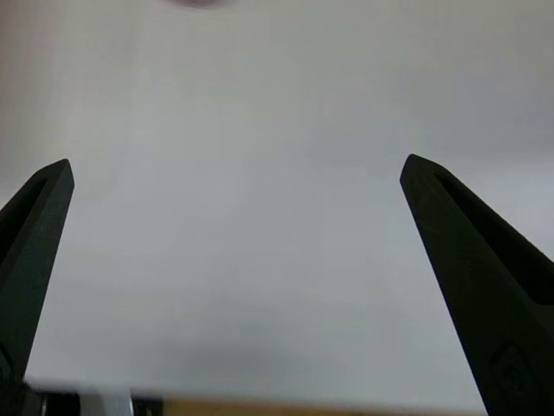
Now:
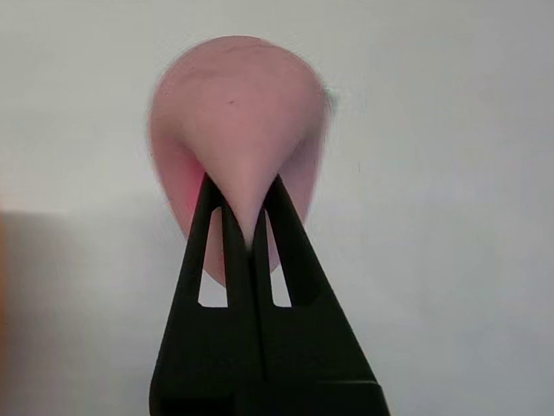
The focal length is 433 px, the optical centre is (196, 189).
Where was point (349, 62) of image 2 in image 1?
out of view
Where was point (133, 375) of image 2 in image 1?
[84, 60]
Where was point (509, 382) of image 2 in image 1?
[408, 97]
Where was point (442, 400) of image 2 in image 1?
[347, 105]
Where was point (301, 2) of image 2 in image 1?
out of view
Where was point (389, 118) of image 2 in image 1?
out of view
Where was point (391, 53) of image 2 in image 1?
out of view
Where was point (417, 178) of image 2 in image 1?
out of view
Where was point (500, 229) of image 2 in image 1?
out of view
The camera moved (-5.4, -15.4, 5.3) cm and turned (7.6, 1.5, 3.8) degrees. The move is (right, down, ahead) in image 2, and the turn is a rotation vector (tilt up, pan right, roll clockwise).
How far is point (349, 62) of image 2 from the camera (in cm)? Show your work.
Same point in image 1: out of view, so can't triangulate
Depth by eye ≈ 31.6 cm
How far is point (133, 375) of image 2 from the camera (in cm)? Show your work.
Same point in image 1: (84, 60)
Lens distortion: small
Without the rotation = (84, 60) rotated by (-7.6, -1.5, -3.8) degrees = (69, 128)
Disparity in y = 128 - 375 = -247 px
Pixels from centre = 128 - 189 = -61 px
Depth = (focal length * move down - pixels from centre * move ahead) / disparity = (433 * (-15.4) - (-61) * 5.3) / (-247) = (-6668.2 - (-323.3)) / (-247) = -6344.9 / (-247) = 25.7 cm
